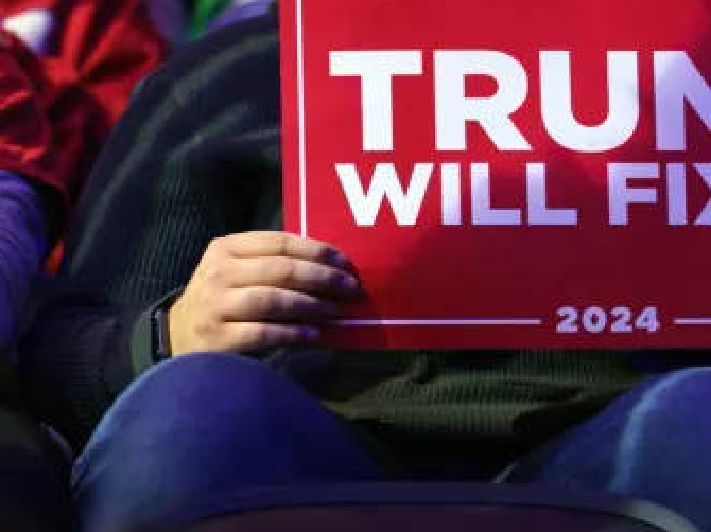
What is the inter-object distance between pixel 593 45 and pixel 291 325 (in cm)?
51

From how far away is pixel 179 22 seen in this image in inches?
380

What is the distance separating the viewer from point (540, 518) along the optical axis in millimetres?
5632

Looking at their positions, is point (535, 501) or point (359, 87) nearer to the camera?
point (535, 501)

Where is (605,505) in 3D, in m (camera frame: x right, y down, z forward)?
(0.23, 0.22, 5.64)

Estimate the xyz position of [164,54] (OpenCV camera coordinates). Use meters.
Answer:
(-0.29, -0.32, 9.33)

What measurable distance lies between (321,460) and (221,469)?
285 millimetres

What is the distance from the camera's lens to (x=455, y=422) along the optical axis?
687 cm

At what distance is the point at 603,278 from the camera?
6.72 m

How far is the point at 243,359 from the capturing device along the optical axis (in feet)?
21.2

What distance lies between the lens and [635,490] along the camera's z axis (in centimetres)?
624

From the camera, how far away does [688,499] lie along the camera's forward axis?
6125 millimetres

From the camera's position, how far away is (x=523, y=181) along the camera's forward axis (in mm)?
6739

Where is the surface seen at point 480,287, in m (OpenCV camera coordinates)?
(0.14, 0.02, 6.70)

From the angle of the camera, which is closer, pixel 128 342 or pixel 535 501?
pixel 535 501

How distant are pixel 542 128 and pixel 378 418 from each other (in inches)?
15.4

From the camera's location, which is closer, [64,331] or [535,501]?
[535,501]

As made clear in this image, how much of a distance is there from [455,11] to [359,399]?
48 centimetres

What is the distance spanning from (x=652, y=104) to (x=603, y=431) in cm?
45

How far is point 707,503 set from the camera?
6.10 meters

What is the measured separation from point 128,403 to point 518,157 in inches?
24.0
